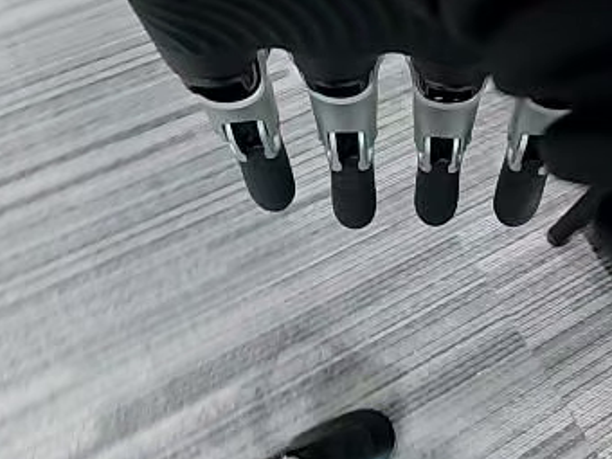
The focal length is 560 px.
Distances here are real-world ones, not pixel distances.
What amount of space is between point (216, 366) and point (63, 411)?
14.1cm

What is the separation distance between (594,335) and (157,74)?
556 millimetres

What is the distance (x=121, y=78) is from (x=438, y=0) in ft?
2.175

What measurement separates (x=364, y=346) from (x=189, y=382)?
6.79 inches

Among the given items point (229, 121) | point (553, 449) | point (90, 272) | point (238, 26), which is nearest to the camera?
point (238, 26)

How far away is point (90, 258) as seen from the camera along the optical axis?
1.959ft

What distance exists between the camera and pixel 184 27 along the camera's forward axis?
0.098m

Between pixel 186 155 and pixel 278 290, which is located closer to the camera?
pixel 278 290

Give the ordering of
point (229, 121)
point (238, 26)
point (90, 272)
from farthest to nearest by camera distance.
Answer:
point (90, 272) → point (229, 121) → point (238, 26)

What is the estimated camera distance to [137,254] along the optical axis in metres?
0.598

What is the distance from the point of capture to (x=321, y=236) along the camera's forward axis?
60.4 centimetres

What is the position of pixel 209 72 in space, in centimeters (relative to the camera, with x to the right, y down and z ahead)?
(-1.8, -2.9, 11.8)

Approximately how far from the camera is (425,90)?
151mm

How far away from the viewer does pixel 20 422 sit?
0.534m

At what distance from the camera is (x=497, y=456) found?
1.672ft

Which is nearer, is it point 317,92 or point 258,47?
point 258,47

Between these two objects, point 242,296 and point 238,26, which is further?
point 242,296

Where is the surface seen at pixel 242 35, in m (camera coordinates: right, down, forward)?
(-0.010, -0.030, 0.098)

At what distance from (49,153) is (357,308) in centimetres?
35.6

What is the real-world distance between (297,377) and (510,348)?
22.2 cm

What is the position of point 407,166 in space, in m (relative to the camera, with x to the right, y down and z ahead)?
(0.114, -0.069, 0.638)

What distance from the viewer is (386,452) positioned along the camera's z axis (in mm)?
510

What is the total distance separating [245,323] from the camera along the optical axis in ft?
1.862
